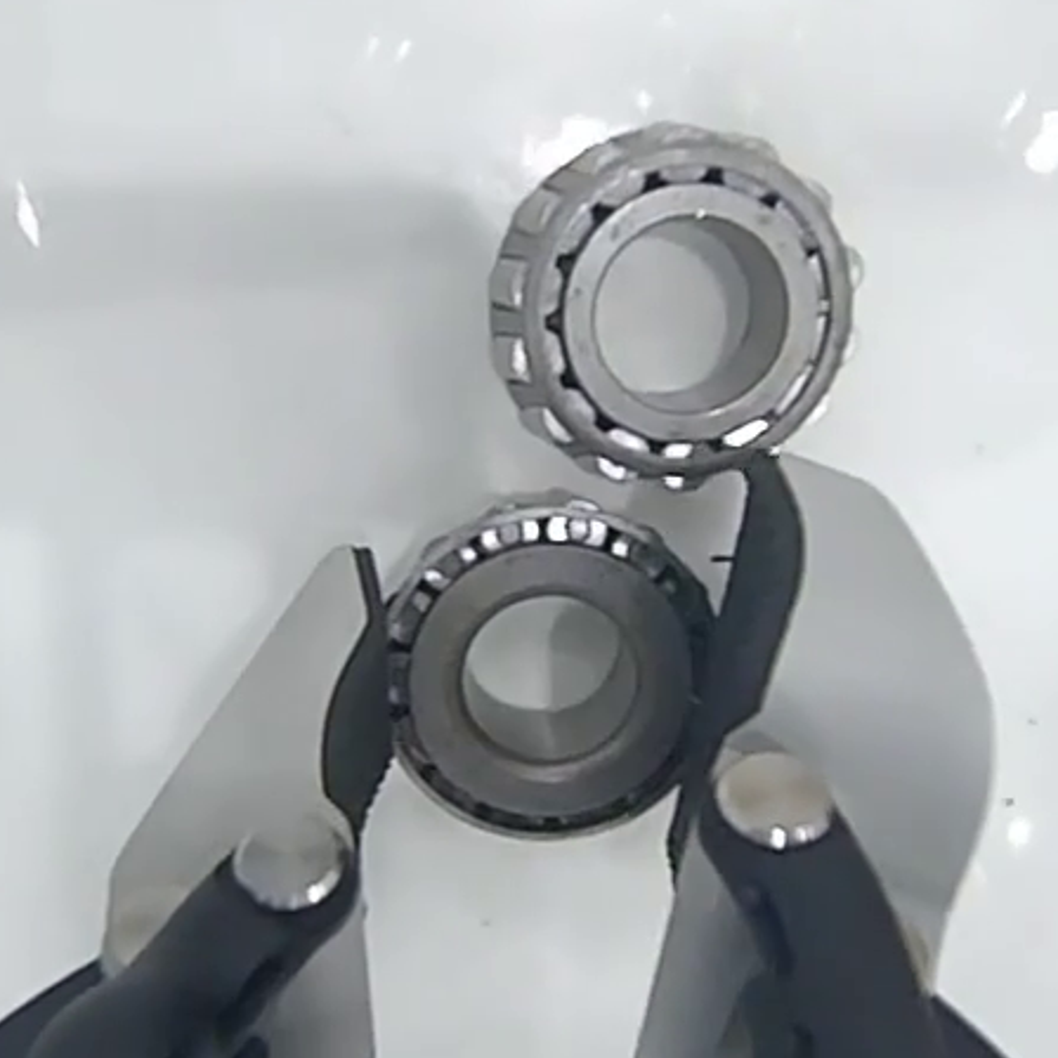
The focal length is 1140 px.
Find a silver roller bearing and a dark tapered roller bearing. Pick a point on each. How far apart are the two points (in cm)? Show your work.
Silver roller bearing: at (567, 310), depth ≈ 11.4 cm
Dark tapered roller bearing: at (549, 693), depth ≈ 12.8 cm
Gap in the image plane ≈ 4.0 cm
Depth gap = 12.8 - 11.4 = 1.4 cm
Total distance = sqrt(gap in the image plane^2 + depth gap^2) = sqrt(4.0^2 + 1.4^2) = 4.2 cm
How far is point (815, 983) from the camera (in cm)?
7.6
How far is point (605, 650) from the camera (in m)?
0.128
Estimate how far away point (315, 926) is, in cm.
8.5
